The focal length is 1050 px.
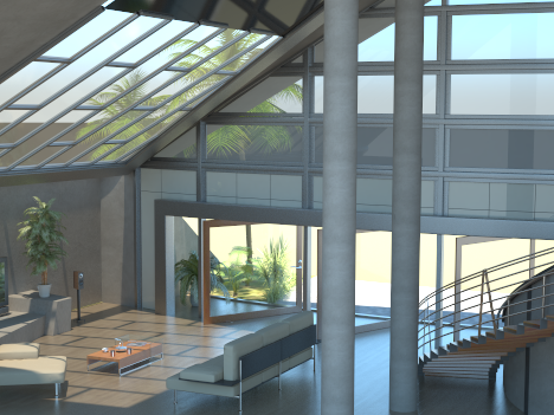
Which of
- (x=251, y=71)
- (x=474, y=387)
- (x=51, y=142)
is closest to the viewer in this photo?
(x=474, y=387)

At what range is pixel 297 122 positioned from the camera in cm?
1881

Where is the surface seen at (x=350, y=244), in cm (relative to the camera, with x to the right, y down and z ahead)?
(83, 41, 1171)

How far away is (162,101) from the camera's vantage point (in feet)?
58.0

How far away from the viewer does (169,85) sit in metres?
17.0

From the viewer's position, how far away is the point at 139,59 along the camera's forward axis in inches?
595

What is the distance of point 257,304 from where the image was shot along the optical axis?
20.4 m

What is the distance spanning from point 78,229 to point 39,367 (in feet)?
22.3

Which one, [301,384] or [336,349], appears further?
[301,384]

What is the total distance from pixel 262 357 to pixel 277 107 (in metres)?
6.02

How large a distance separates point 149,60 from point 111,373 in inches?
188

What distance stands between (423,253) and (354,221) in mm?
18480

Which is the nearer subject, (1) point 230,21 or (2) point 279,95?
(1) point 230,21

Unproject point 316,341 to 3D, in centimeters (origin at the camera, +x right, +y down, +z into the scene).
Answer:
(62, 209, 1637)

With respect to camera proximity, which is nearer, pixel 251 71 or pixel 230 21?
pixel 230 21

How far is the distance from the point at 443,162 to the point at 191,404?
6.15 metres

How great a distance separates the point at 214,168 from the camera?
784 inches

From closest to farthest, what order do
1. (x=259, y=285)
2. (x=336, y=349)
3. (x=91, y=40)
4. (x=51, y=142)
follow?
1. (x=336, y=349)
2. (x=91, y=40)
3. (x=51, y=142)
4. (x=259, y=285)

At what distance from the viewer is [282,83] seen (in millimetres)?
19009

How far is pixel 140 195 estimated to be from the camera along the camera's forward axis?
2127 cm

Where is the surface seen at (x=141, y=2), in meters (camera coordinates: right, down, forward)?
(-1.68, -2.53, 13.11)

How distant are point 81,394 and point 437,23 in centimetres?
829

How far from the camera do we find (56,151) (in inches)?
698
